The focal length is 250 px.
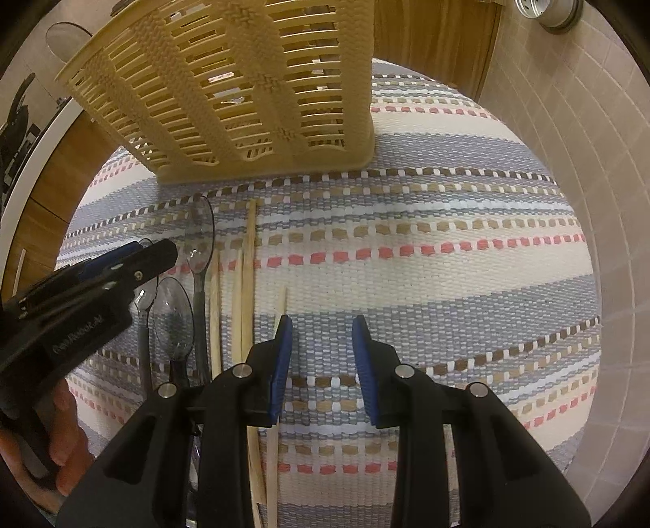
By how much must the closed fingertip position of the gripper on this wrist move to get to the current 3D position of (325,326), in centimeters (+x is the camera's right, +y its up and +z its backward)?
(0.0, 0.4, -0.2)

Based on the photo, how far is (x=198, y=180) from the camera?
168 mm

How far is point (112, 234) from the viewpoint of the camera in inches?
6.78

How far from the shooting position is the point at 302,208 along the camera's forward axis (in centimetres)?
15.4

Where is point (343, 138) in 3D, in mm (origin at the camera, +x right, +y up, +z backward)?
(11, 74, -133)

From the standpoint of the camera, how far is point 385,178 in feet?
0.506

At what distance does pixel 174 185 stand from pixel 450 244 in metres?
0.212

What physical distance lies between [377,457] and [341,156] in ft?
0.592

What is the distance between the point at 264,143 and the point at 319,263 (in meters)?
0.080

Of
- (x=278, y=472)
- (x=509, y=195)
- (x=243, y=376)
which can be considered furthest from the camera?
(x=509, y=195)

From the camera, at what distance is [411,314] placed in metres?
0.128

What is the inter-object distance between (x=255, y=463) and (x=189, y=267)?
0.434 feet

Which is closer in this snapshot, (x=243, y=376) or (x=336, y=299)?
(x=243, y=376)

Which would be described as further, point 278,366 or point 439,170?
point 439,170

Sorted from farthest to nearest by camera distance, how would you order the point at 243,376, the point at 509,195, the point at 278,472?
the point at 509,195 > the point at 278,472 > the point at 243,376

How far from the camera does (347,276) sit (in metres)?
0.138

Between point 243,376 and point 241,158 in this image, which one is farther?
point 241,158

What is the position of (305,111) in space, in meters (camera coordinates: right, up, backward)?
(-0.010, 0.080, -0.113)

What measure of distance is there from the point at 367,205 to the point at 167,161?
0.149m

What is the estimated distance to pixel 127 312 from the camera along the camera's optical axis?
2.91 inches

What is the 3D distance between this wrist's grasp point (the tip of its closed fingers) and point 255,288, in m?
0.048

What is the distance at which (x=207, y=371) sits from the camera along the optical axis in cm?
12.8

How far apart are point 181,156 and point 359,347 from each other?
16.3 centimetres

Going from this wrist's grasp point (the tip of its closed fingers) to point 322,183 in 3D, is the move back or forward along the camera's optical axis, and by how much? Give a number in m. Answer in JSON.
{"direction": "forward", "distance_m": 0.028}

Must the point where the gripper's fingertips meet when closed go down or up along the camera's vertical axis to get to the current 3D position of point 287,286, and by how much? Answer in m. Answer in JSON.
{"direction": "up", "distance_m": 0.024}

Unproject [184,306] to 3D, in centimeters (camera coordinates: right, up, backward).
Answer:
(-9.1, -2.7, -14.3)

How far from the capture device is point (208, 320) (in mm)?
139
